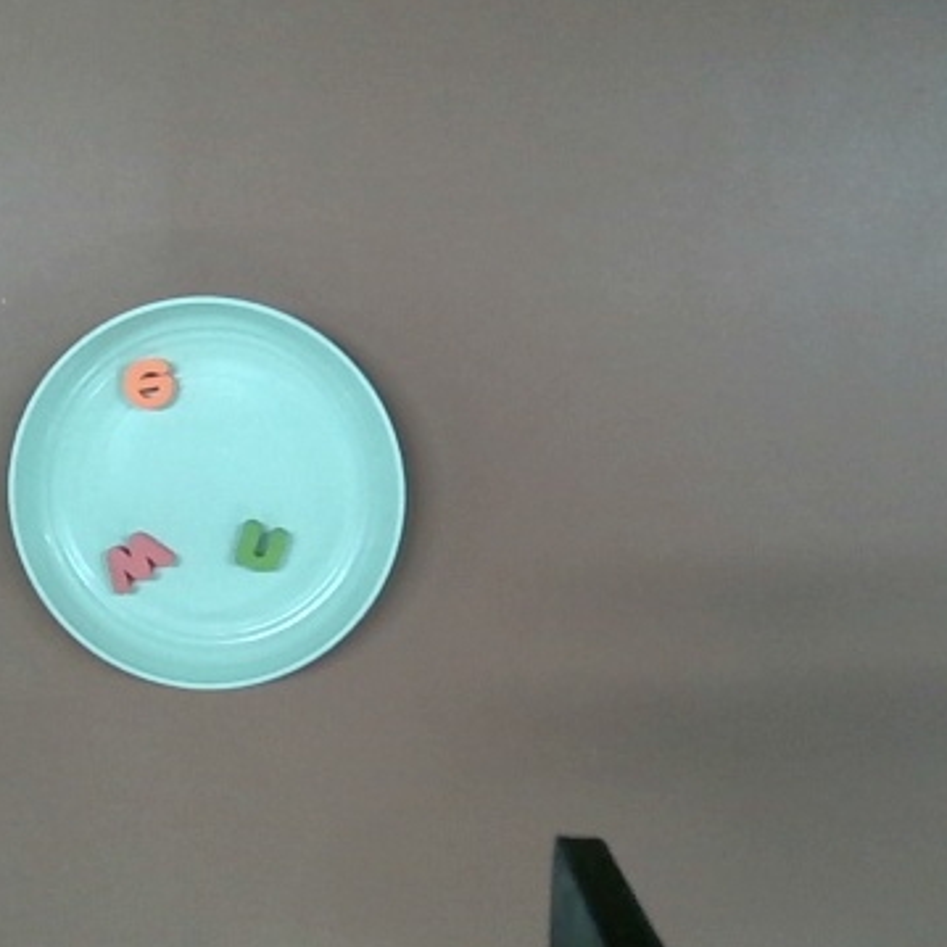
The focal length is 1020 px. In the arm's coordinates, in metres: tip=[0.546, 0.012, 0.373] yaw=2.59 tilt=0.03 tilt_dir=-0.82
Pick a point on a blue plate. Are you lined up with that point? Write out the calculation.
Blue plate: at (273, 436)
Where the gripper would land: (320, 525)
Offset right in the image ≈ -0.024 m
Offset up in the image ≈ 0.046 m
Image right, in the arm's axes = (cos(yaw), sin(yaw)) = (cos(2.59), sin(2.59)) = (-0.852, 0.524)
Image up, in the arm's axes = (-sin(yaw), cos(yaw)) = (-0.524, -0.852)
Move = offset right × image right + offset up × image up = -0.024 × (-0.852, 0.524) + 0.046 × (-0.524, -0.852) = (-0.004, -0.052) m
Goal = tip + move = (0.546, 0.012) + (-0.004, -0.052) = (0.542, -0.040) m
Distance to move = √((-0.004)² + (-0.052)²) = 0.052 m
Lined up (within 0.02 m)? 0.052 ≥ 0.02, so no
